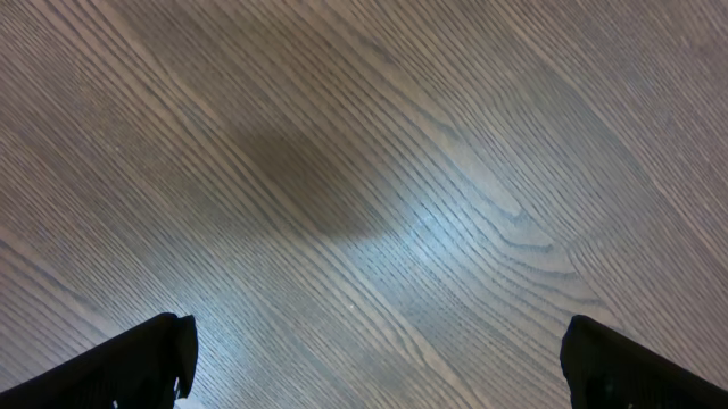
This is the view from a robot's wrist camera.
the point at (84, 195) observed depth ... 26.2 centimeters.
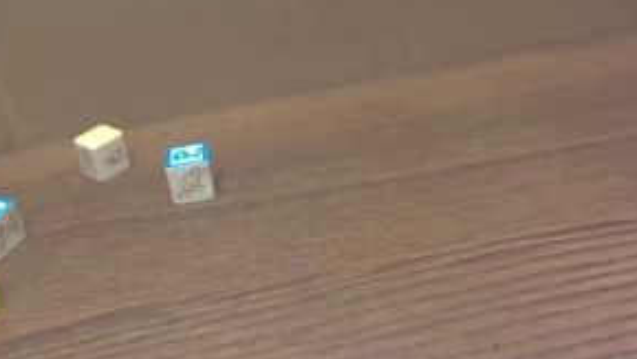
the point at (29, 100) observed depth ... 59.0 centimeters.
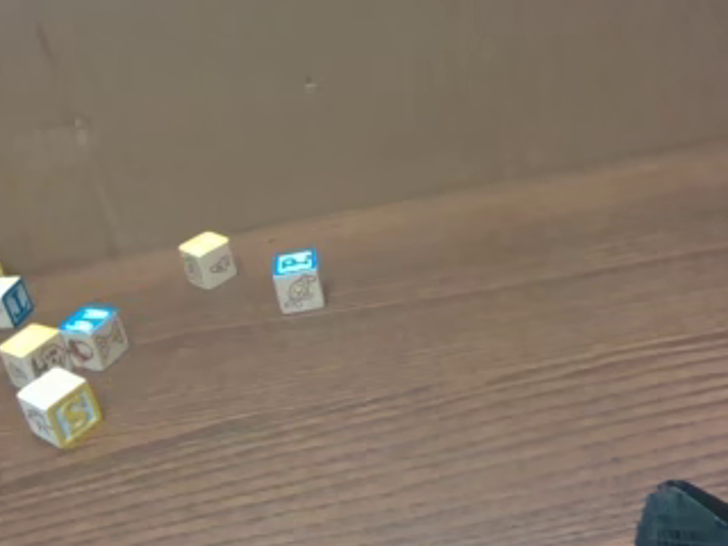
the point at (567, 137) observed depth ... 61.8 centimeters.
